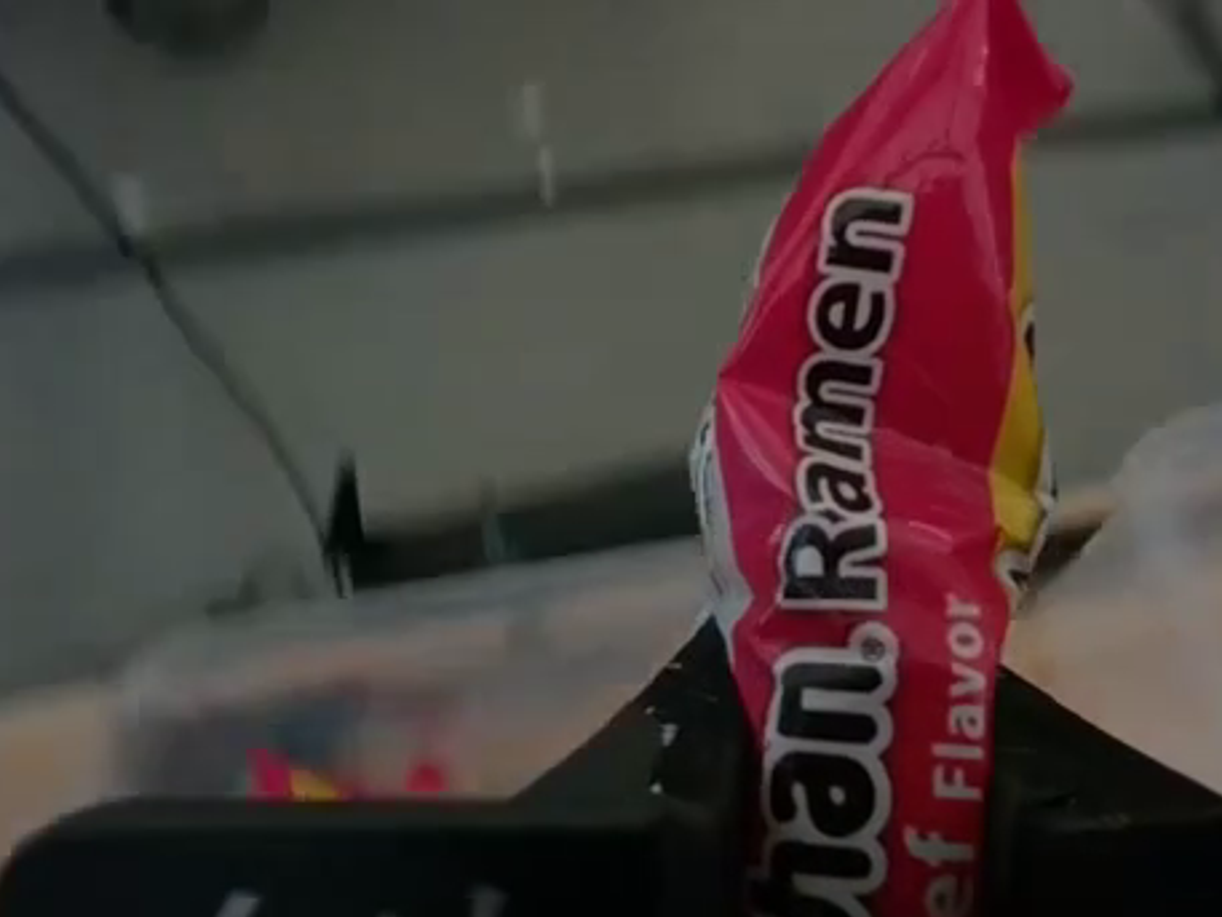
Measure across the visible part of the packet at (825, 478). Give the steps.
Actual size: about 3.5 cm
Endpoints: (692, 473), (1050, 487)
Size in the image = sqrt((1050 - 692)^2 + (487 - 473)^2) = 358 px
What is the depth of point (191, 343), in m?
1.371
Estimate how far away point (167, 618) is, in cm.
119.8
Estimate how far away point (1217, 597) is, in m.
0.445
